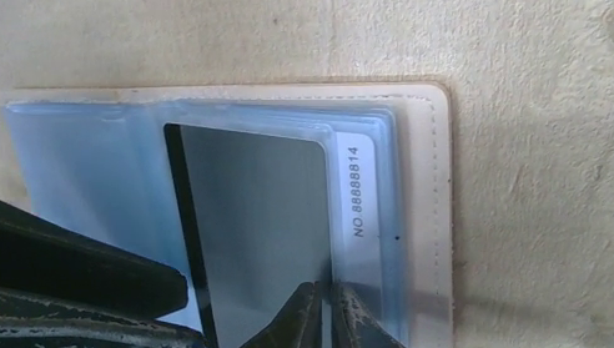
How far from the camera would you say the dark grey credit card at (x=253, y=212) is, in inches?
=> approx. 6.2 inches
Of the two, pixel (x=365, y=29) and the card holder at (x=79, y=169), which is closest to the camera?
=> pixel (x=365, y=29)
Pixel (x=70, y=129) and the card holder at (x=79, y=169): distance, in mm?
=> approx. 14 millimeters
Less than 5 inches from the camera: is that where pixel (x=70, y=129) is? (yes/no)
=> no
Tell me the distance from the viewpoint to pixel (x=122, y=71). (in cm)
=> approx. 17.0 centimeters
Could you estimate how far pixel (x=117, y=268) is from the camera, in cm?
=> approx. 16.1 centimeters
